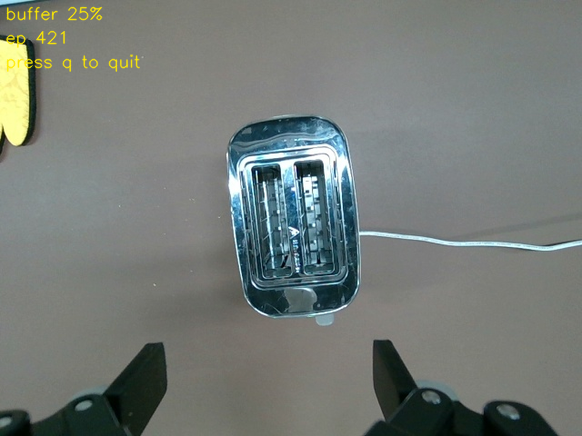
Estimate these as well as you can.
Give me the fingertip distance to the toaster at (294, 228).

27.0 centimeters.

